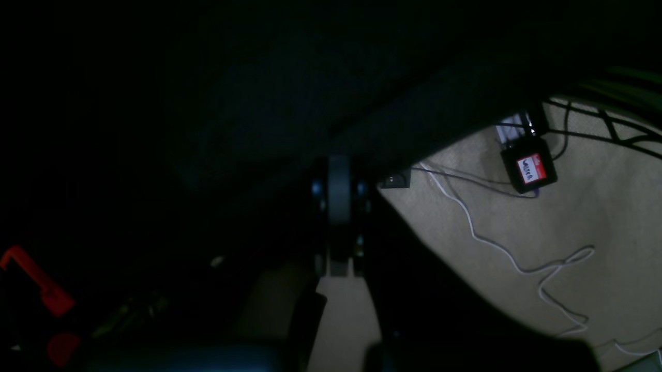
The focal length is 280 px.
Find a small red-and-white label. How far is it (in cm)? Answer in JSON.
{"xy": [531, 169], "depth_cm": 73.7}
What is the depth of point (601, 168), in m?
0.739
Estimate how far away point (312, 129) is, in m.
0.120
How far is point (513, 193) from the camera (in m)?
0.792
